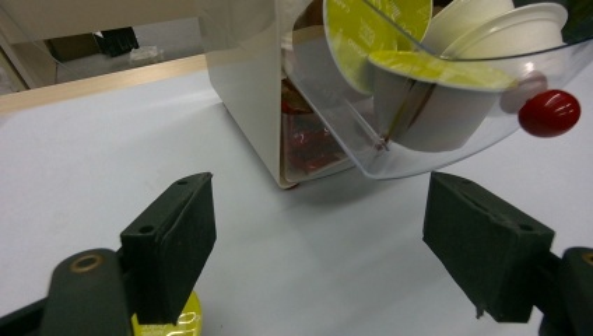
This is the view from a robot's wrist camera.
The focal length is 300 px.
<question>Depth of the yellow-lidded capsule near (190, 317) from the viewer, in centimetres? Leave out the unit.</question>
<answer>16.3</answer>
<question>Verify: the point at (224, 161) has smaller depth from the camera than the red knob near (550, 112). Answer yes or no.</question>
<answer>no</answer>
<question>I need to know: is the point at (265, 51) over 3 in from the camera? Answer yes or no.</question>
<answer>yes</answer>
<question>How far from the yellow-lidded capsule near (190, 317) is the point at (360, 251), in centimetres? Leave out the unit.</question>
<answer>11.0</answer>
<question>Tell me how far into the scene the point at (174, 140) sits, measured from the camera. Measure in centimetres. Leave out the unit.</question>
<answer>27.9</answer>
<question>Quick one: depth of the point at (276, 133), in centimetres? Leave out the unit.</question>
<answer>18.6</answer>
